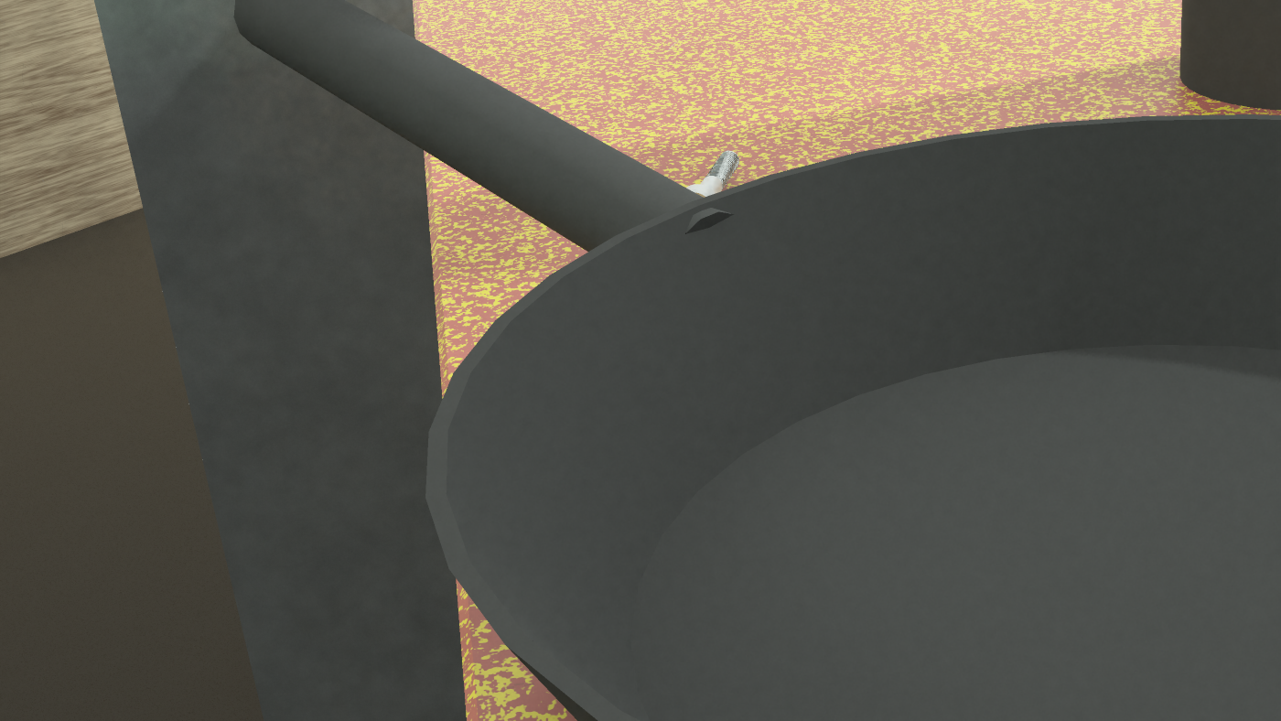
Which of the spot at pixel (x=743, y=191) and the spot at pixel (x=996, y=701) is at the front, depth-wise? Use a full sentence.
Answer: Depth-wise, of the spot at pixel (x=743, y=191) and the spot at pixel (x=996, y=701), the nearer is the spot at pixel (x=996, y=701).
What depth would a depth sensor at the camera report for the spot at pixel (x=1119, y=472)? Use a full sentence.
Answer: The camera is separated from the spot at pixel (x=1119, y=472) by 0.317 meters.
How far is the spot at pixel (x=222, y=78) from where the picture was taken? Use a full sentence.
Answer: The camera depth at the spot at pixel (x=222, y=78) is 1.302 meters.
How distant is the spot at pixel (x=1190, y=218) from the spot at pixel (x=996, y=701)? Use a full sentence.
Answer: The distance separating the spot at pixel (x=996, y=701) and the spot at pixel (x=1190, y=218) is roughly 0.145 meters.
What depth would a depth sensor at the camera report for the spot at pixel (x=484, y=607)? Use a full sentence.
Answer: In this image, the depth of the spot at pixel (x=484, y=607) is roughly 0.222 meters.
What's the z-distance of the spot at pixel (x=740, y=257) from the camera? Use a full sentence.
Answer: The camera depth at the spot at pixel (x=740, y=257) is 0.350 meters.
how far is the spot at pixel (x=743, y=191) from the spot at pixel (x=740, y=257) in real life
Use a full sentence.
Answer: The spot at pixel (x=740, y=257) and the spot at pixel (x=743, y=191) sit about 0.014 meters from each other.
